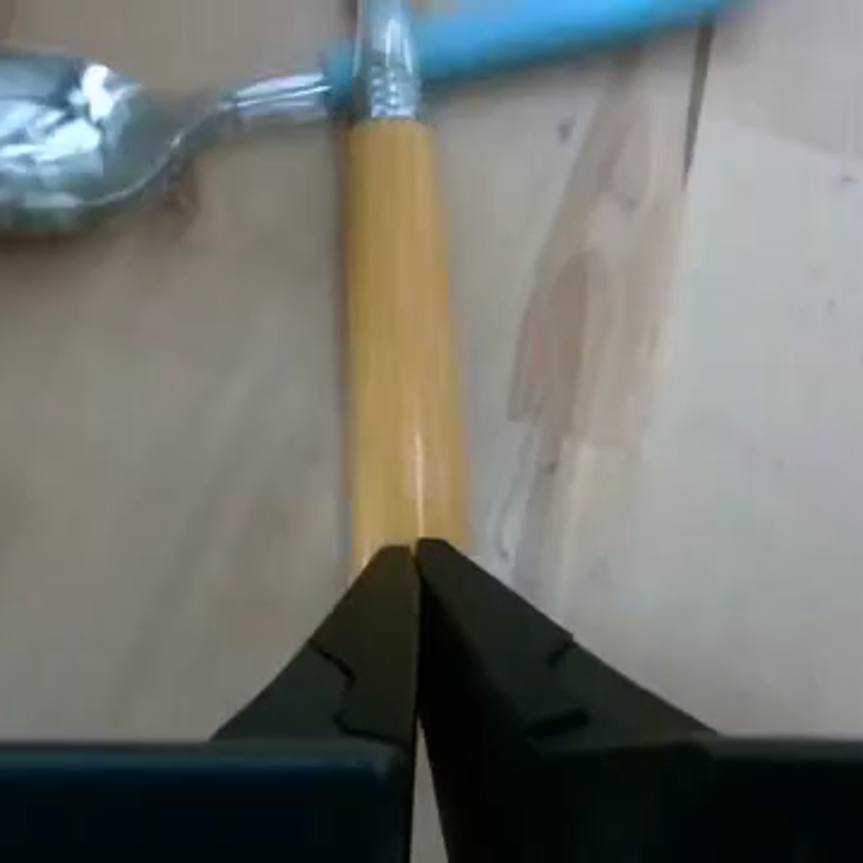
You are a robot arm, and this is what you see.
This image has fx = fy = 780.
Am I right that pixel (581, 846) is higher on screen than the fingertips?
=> no
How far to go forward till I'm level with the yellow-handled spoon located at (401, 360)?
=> 1.1 cm
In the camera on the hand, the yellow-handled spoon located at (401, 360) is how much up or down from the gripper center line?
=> up 2.8 cm
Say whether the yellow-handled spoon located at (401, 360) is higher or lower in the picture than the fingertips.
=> higher
